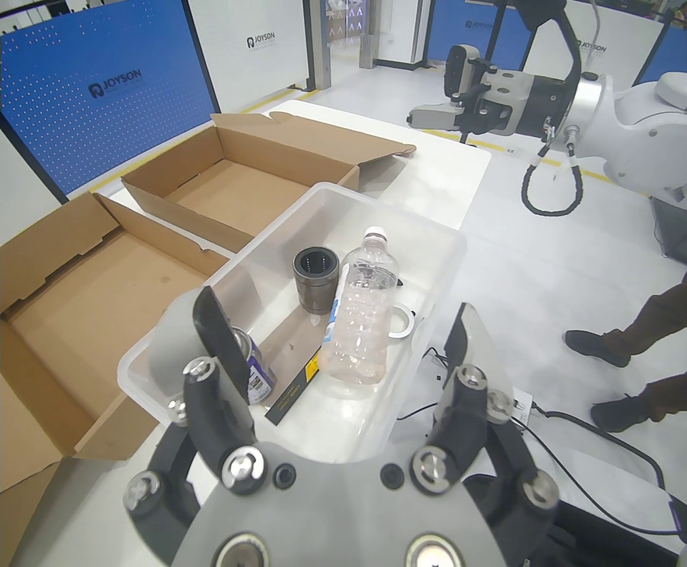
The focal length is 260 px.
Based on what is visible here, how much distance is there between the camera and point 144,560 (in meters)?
0.19

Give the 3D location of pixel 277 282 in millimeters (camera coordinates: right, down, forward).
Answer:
(-78, -16, 327)

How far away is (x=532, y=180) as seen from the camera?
1883 millimetres

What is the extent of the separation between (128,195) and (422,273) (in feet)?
1.81

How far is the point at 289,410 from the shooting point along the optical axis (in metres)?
0.26

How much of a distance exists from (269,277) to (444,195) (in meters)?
0.37

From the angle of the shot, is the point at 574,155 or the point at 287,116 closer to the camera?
the point at 574,155

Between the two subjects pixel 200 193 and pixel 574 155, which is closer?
pixel 574 155

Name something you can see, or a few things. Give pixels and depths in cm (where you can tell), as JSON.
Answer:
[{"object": "small can", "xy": [258, 371], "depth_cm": 23.7}, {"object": "bottle", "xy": [360, 317]}, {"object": "bin", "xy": [455, 242], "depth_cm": 27.7}, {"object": "black strip", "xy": [292, 393], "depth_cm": 25.8}, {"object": "metal ring", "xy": [403, 321]}]

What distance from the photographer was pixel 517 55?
3.10m

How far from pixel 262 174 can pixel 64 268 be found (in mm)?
359

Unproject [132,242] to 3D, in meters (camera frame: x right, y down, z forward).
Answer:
(-0.326, -0.084, 0.392)

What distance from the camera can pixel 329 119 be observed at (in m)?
0.68

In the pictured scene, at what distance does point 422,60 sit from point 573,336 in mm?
4719

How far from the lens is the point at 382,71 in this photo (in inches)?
142.97

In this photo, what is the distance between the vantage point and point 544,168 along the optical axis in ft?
6.56

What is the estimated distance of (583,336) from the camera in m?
1.02

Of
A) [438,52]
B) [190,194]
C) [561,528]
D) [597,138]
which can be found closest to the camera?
[597,138]
